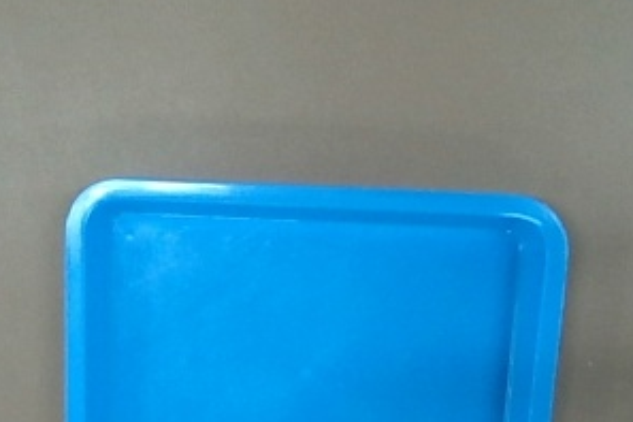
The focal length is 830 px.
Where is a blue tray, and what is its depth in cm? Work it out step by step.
Location: (310, 369)
Endpoints: (67, 368), (553, 387)
Apparent span = √((553 − 67)² + (387 − 368)²) = 486 px
Physical span ≈ 33.4 cm
Depth = focal length × physical span / apparent span = 830 × 33.4 / 486 = 57.0 cm
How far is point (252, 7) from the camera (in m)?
0.555
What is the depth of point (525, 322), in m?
0.564
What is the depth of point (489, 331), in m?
0.580
